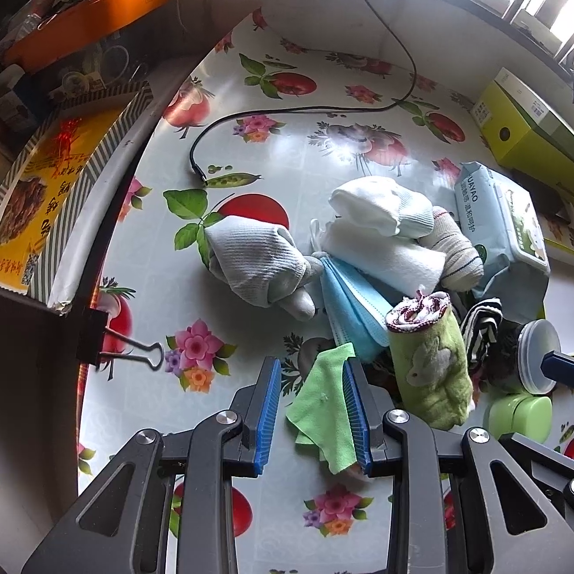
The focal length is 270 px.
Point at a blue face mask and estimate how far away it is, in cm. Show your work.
Position in the image: (356, 309)
Endpoints: (347, 263), (371, 361)
Size in pixels = √((371 − 347)² + (361 − 263)²) = 101 px
True size ≈ 7.9 cm
Distance from the camera = focal length × true size / size in pixels = 270 × 7.9 / 101 = 21.1 cm
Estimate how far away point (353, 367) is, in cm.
11.0
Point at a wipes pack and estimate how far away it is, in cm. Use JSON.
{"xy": [496, 210], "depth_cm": 21.1}
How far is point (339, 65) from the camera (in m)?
0.34
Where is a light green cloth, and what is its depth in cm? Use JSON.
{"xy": [319, 413], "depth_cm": 18.6}
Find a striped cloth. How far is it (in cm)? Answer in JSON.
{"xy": [478, 327], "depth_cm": 19.5}
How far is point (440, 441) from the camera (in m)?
0.07
